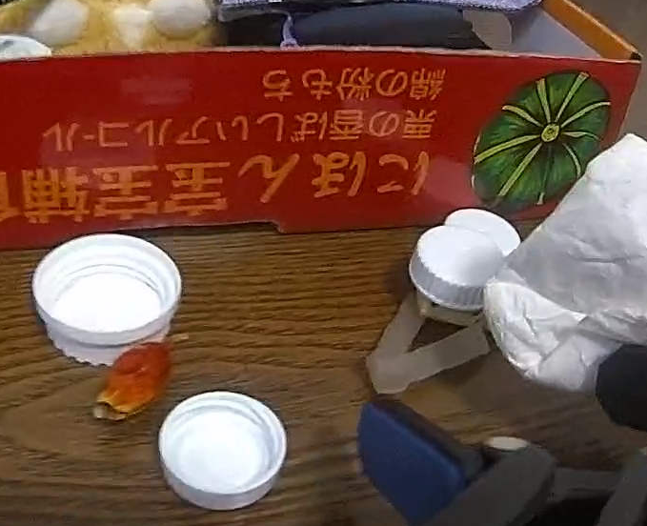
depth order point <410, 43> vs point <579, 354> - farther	point <410, 43>
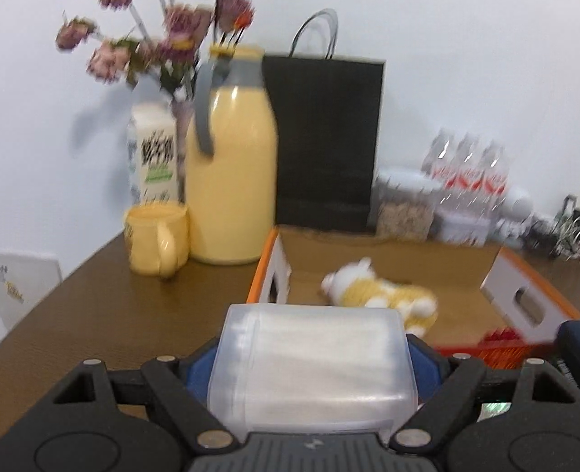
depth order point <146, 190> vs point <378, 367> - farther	point <146, 190>
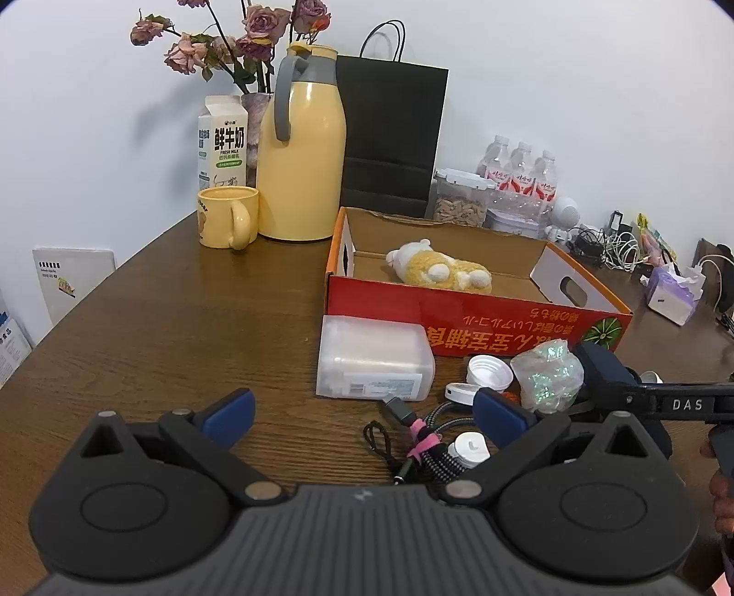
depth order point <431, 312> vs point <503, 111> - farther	point <503, 111>
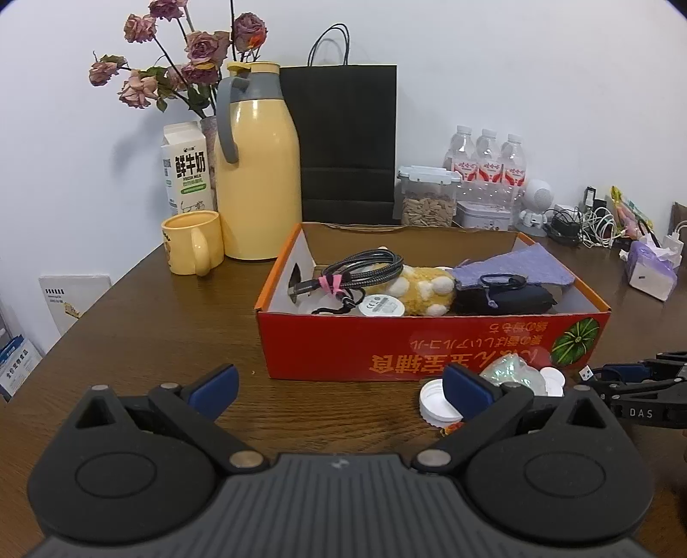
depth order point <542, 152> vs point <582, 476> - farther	point <542, 152>
